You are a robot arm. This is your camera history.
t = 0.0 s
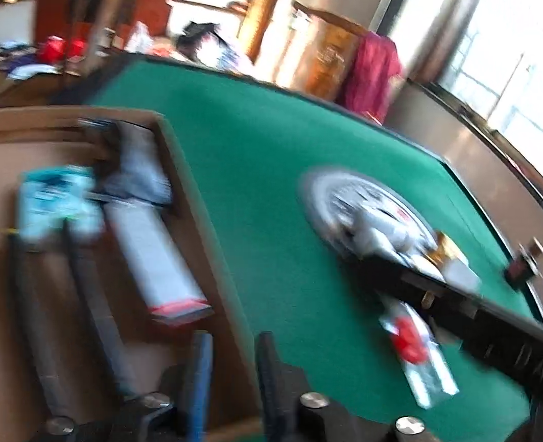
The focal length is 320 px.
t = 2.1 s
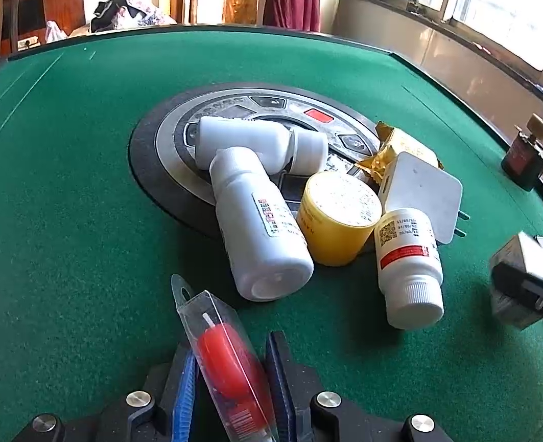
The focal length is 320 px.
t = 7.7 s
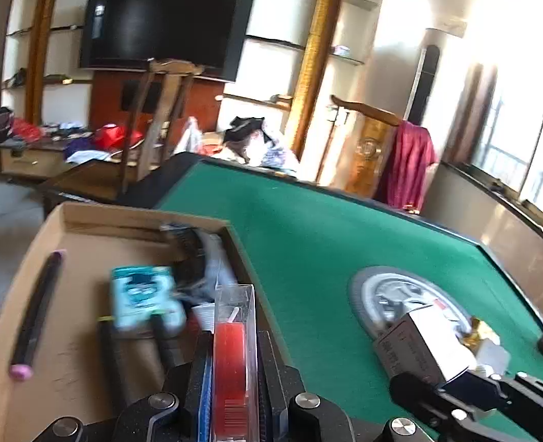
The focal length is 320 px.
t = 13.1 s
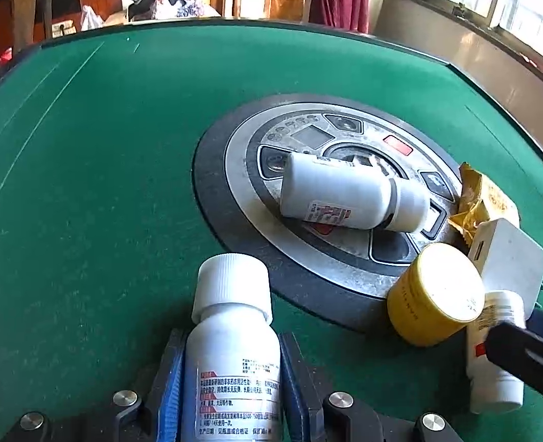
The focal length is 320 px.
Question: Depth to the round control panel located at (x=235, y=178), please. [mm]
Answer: 189 millimeters

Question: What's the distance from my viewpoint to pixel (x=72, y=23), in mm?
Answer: 1466 millimeters

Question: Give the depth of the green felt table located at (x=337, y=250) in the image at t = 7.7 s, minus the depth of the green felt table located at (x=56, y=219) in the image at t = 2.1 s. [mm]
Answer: 331 millimeters

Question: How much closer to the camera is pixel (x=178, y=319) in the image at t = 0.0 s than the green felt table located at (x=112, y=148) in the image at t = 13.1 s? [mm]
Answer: 43 millimeters

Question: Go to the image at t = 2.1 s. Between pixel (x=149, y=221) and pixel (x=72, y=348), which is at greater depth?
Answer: pixel (x=149, y=221)

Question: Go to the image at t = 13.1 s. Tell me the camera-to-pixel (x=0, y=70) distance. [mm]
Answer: 325 millimeters

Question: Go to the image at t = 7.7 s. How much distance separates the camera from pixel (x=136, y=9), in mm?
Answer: 1748 millimeters

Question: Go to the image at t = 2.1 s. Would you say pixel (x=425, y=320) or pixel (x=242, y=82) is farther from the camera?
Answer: pixel (x=242, y=82)

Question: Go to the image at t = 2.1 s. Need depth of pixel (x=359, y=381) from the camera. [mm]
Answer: 124 millimeters

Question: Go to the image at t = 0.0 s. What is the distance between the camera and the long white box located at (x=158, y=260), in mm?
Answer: 178 millimeters

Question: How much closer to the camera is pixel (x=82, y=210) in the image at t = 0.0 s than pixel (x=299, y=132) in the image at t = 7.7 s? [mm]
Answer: 2071 millimeters

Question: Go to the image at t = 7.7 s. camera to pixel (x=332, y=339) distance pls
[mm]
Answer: 302 millimeters

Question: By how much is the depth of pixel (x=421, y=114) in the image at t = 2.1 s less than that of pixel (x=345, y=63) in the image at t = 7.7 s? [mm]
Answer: 1675 millimeters

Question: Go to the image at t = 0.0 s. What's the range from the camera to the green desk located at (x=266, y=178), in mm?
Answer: 356 millimeters

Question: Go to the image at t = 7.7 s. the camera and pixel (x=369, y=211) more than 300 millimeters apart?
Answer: yep

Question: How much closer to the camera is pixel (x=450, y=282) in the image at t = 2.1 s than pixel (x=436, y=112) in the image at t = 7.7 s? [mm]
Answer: 1629 millimeters

